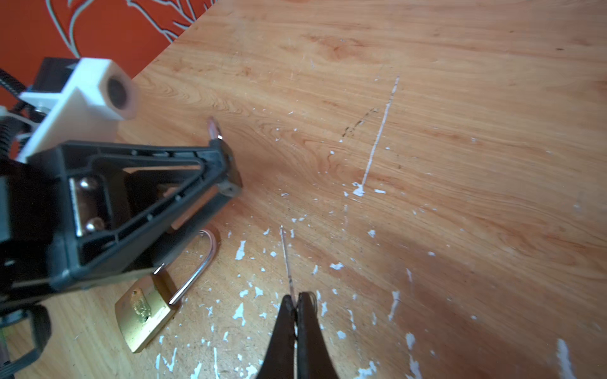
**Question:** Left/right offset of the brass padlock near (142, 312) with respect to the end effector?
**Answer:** 5.9 inches to the left

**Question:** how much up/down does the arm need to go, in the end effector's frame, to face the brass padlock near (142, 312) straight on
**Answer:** 4.5 inches down

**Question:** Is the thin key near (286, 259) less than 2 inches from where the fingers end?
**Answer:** No

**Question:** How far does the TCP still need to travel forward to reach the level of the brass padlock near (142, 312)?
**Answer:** 2.9 inches

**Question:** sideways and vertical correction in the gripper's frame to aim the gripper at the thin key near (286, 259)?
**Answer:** 0.3 inches to the left, then 2.9 inches down

